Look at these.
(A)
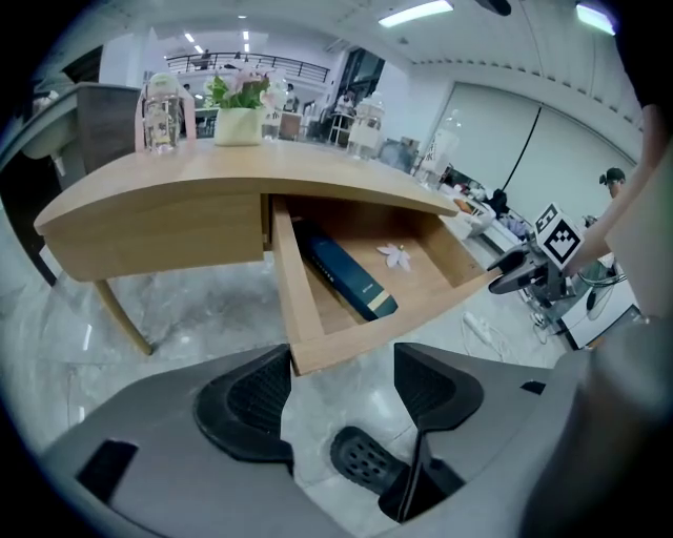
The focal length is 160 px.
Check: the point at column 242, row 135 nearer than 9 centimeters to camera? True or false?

false

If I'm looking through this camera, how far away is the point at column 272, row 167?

about 15.1 centimeters

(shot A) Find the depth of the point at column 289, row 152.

about 24.7 centimeters

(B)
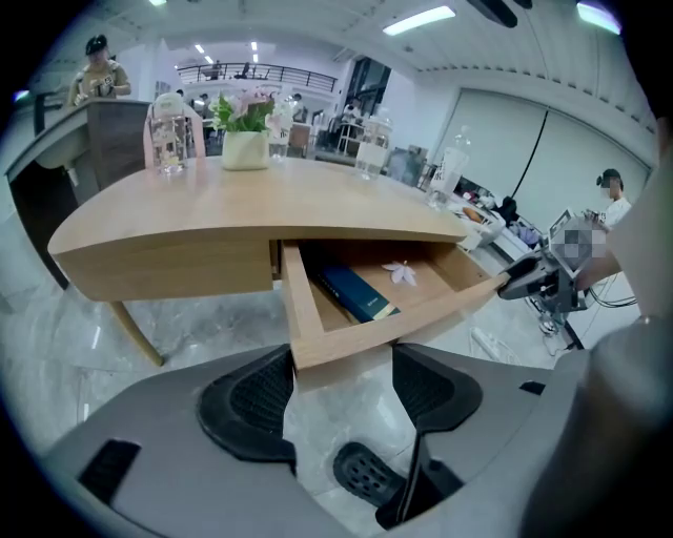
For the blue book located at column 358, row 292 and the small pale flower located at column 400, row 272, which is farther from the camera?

the small pale flower

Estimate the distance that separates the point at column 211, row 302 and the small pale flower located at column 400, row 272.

about 63.8 centimeters

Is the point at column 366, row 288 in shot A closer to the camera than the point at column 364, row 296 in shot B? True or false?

false

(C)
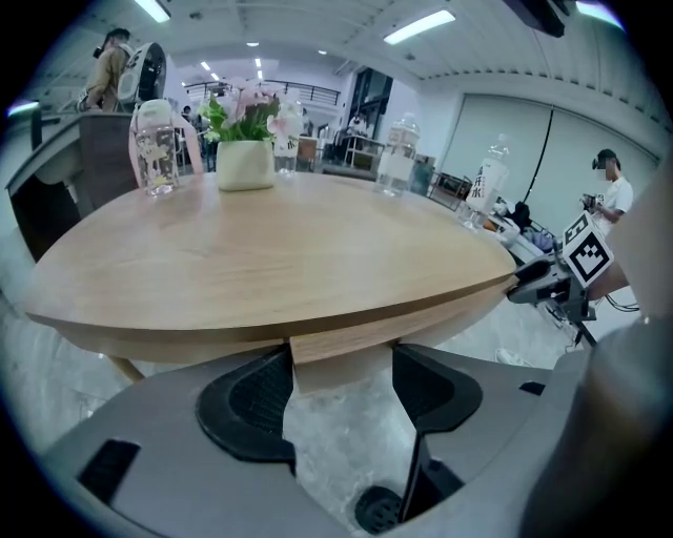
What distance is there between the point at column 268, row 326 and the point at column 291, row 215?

about 12.5 centimeters

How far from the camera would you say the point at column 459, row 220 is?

about 32.3 centimeters

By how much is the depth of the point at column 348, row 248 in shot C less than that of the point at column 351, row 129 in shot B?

285.1 centimeters

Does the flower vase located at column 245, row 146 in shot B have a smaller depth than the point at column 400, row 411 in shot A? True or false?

true

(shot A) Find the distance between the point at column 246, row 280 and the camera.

about 55.1 centimeters

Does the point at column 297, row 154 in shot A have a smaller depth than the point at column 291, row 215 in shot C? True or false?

false

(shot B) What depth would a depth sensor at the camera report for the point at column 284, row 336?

about 48.6 centimeters

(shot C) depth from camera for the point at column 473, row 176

about 210.2 centimeters

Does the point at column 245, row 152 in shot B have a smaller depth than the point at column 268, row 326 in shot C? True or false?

false

